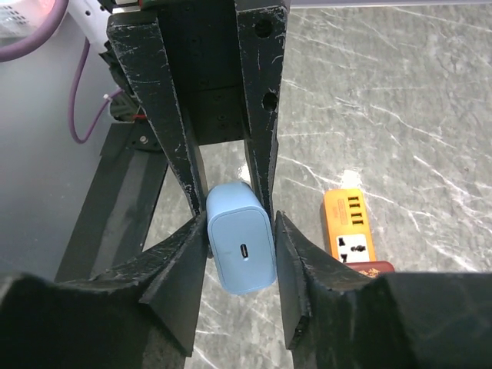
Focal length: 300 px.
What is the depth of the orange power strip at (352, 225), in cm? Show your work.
True span ≈ 5.0 cm
Endpoints: (326, 227), (368, 224)
Span in pixels = √((368 − 326)² + (227 − 224)²) = 42 px
Depth = focal length × true span ÷ span in pixels = 300 × 5.0 ÷ 42 = 35.7 cm
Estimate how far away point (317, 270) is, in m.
0.078
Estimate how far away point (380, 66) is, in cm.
49.7
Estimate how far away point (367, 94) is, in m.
0.479
